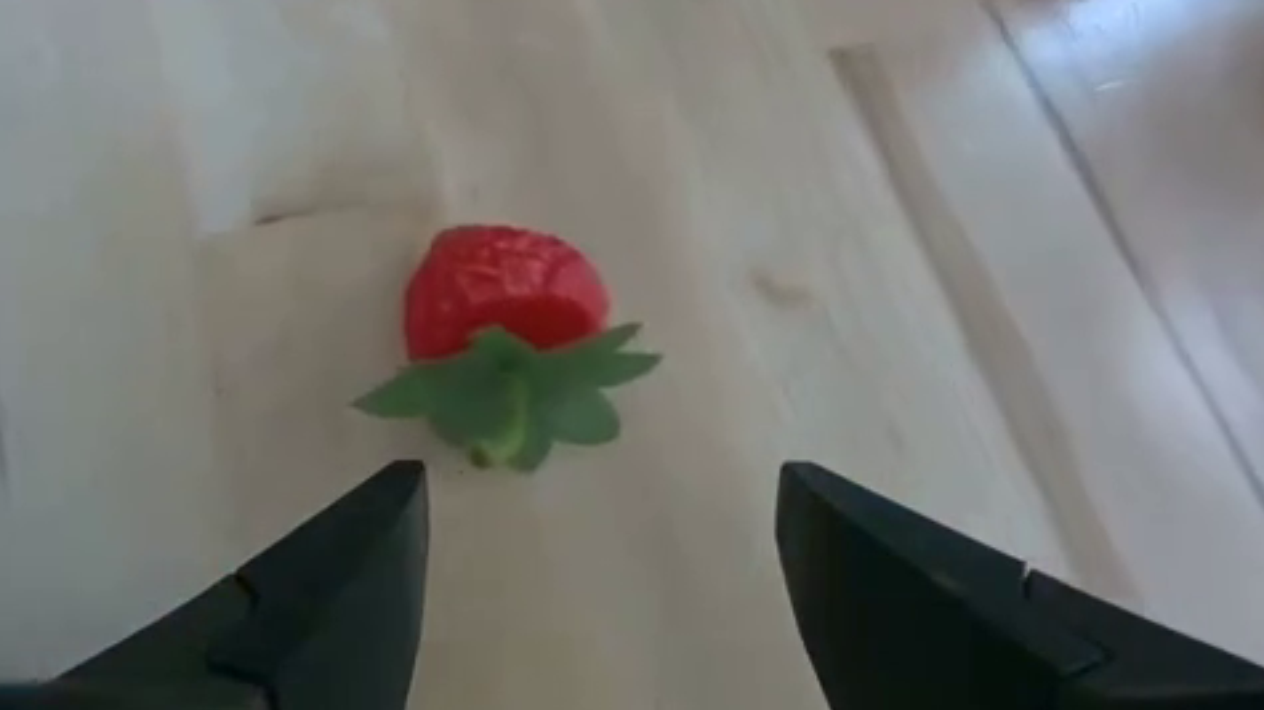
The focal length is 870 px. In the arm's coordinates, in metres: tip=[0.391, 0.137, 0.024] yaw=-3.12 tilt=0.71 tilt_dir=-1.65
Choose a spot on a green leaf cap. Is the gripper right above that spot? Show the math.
Green leaf cap: at (517, 389)
Where the gripper would land: (589, 541)
Error right in the image ≈ -0.014 m
Error up in the image ≈ 0.018 m
Image right, in the arm's axes = (cos(yaw), sin(yaw)) = (cos(-3.12), sin(-3.12)) = (-1.000, -0.022)
Image up, in the arm's axes = (-sin(yaw), cos(yaw)) = (0.022, -1.000)
Move = error right × image right + error up × image up = -0.014 × (-1.000, -0.022) + 0.018 × (0.022, -1.000) = (0.014, -0.018) m
New position = tip + move = (0.391, 0.137) + (0.014, -0.018) = (0.405, 0.119) m
Length of the move = √(0.014² + (-0.018)²) = 0.023 m
Lined up (within 0.02 m)? 0.023 ≥ 0.02, so no
